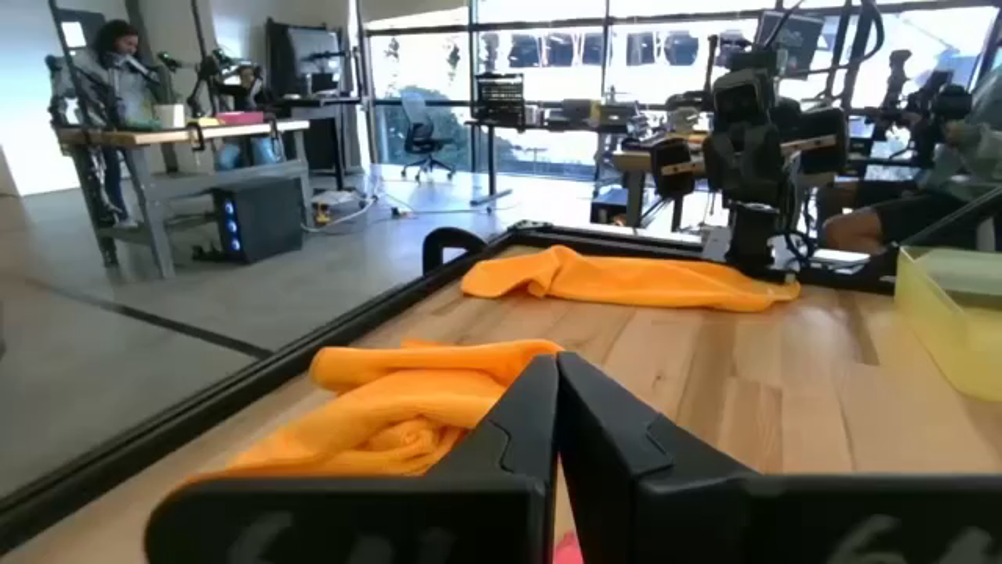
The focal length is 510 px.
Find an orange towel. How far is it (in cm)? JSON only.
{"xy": [555, 273], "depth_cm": 65.6}
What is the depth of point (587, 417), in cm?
7.7
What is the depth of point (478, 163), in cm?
489.6
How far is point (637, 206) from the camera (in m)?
2.122
